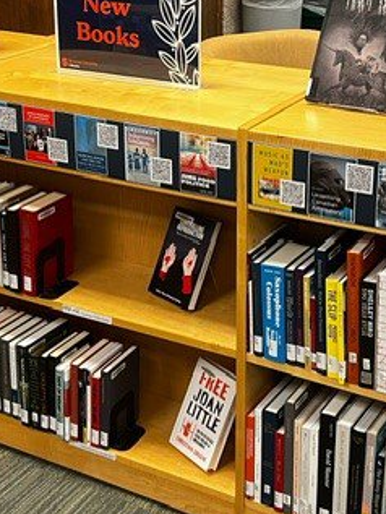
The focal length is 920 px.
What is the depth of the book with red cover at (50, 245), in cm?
235.5
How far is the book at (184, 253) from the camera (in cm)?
227.1
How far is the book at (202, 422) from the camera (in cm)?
228.1
